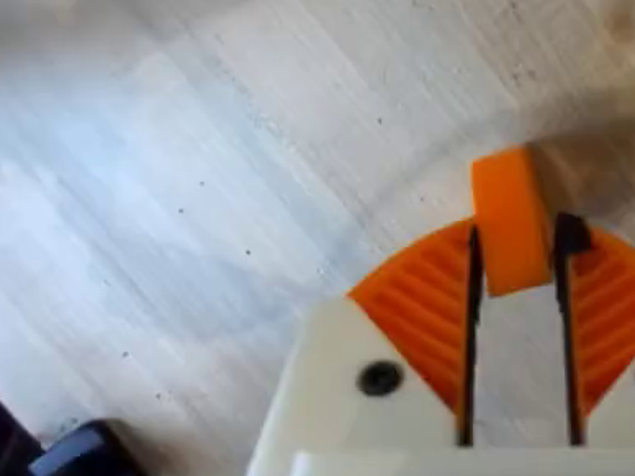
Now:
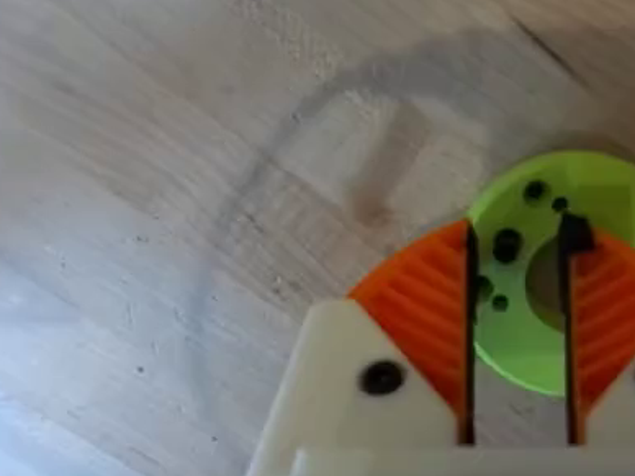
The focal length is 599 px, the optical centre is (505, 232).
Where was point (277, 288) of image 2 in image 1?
[516, 74]
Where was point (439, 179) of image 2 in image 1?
out of view
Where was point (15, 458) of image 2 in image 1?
[260, 173]
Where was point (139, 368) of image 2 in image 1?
[381, 119]
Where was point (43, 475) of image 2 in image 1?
[277, 193]
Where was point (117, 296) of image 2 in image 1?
[381, 50]
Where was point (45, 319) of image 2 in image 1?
[318, 56]
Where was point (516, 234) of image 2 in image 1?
out of view
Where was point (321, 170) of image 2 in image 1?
out of view
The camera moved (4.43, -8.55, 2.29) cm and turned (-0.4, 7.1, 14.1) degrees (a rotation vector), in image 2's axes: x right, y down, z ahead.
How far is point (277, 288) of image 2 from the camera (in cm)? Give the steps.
Same point in image 1: (516, 74)
Lens distortion: small
With the camera's turn undone = (516, 74) rotated by (0.4, -7.1, -14.1) degrees = (402, 79)
Shift in y = 79 - 288 = -209 px
Pixels from centre = 79 - 232 = -153 px
Depth = (focal length × move down - pixels from centre × move ahead) / shift = (599 × (-8.55) - (-153) × 2.29) / (-209) = (-5121.45 - (-350.37)) / (-209) = -4771.08 / (-209) = 22.8 cm
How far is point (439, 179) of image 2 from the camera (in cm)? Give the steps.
Same point in image 1: out of view, so can't triangulate
Estimated depth ≈ 22.4 cm
